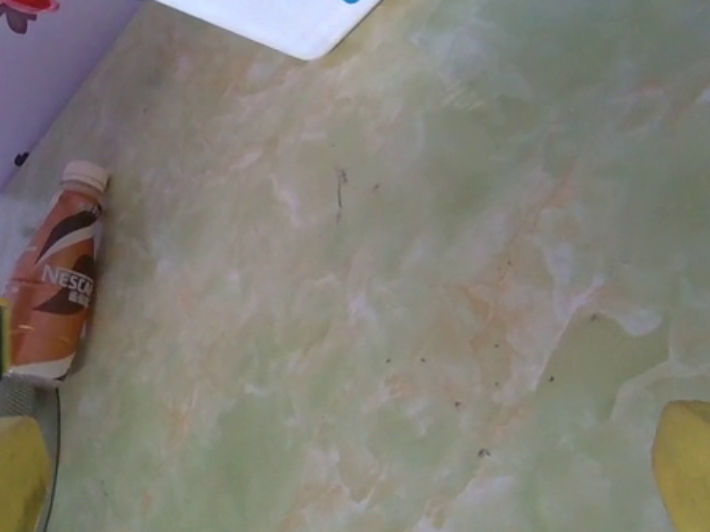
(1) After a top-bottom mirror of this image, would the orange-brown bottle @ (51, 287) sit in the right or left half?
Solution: left
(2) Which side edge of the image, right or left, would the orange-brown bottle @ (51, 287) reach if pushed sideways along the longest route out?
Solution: right
